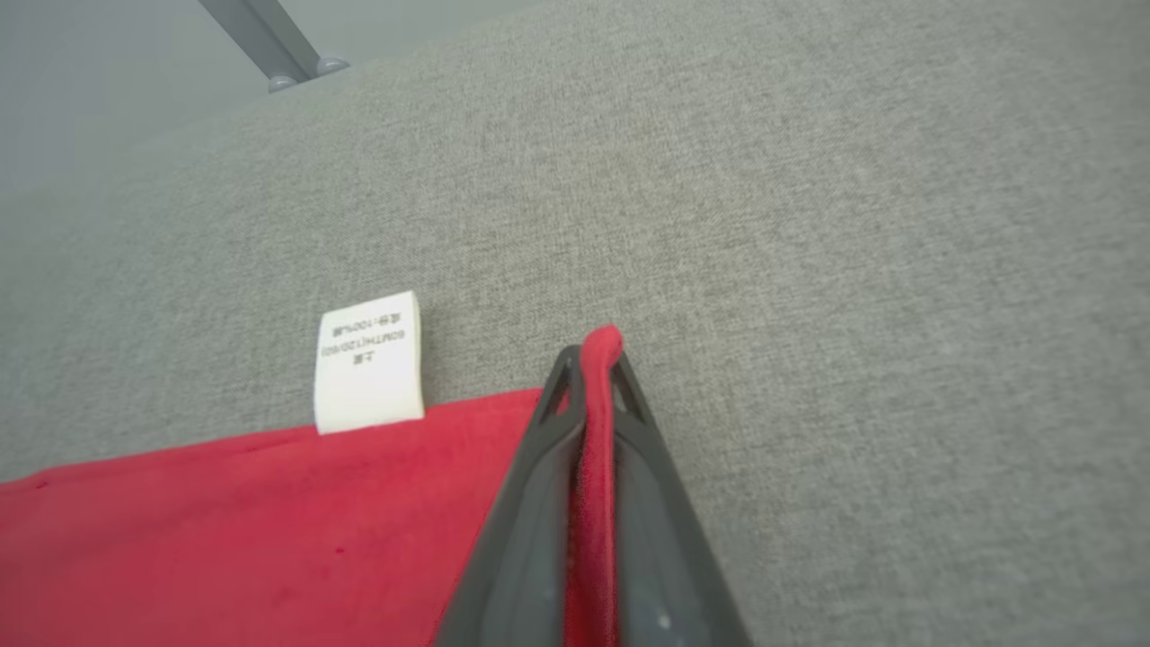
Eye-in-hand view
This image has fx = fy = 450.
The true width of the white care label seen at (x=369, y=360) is 0.027 m.
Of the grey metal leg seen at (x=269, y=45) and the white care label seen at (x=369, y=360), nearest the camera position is the white care label.
